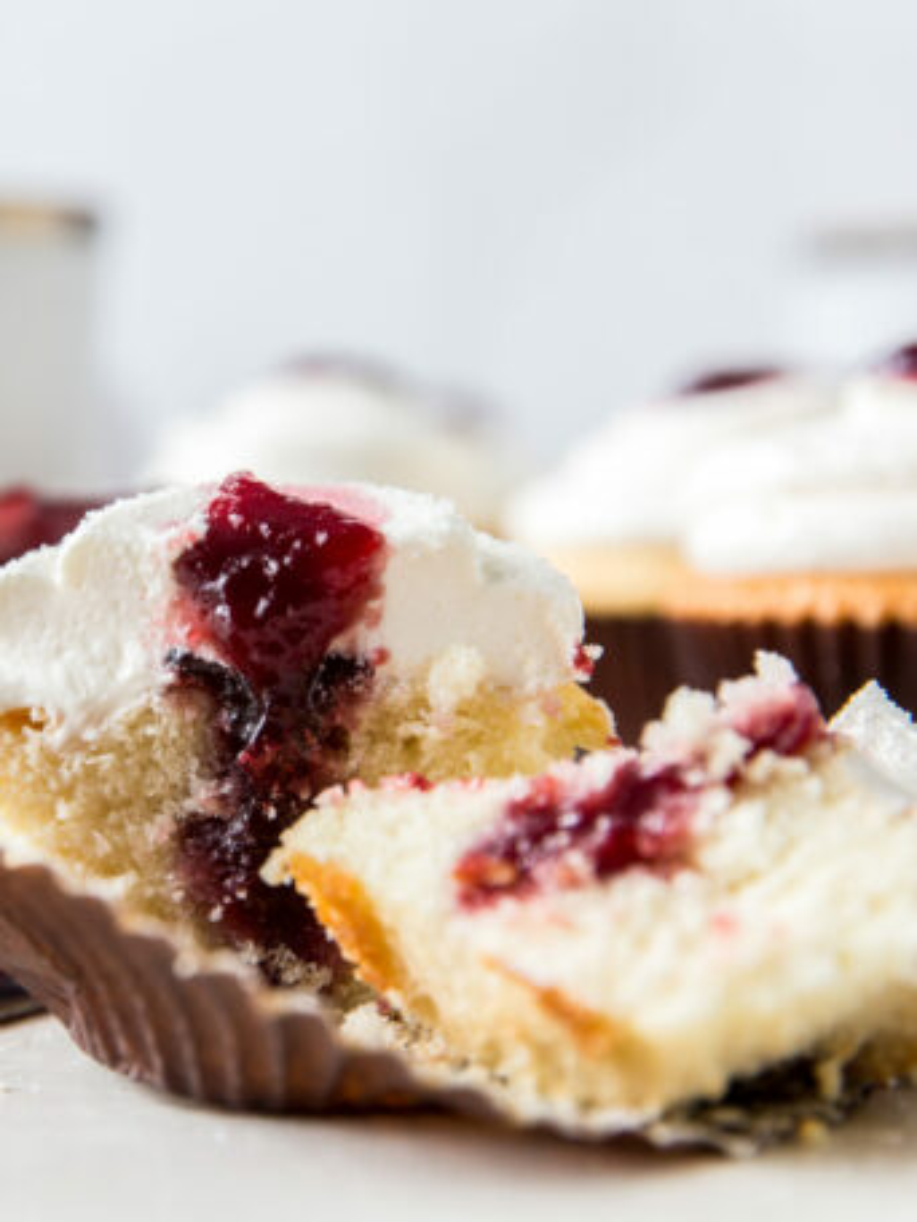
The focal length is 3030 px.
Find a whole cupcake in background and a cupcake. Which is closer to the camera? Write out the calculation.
Whole cupcake in background: pixel (344, 435), depth ≈ 55.8 cm
Cupcake: pixel (647, 518), depth ≈ 47.3 cm
Comparison: 47.3 < 55.8
Closer to the camera: cupcake
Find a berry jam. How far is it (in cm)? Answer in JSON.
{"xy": [269, 695], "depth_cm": 30.6}
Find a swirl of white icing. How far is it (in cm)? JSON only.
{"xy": [655, 464], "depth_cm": 47.8}
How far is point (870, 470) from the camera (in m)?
0.428
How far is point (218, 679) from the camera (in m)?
0.307
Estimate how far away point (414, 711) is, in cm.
30.9
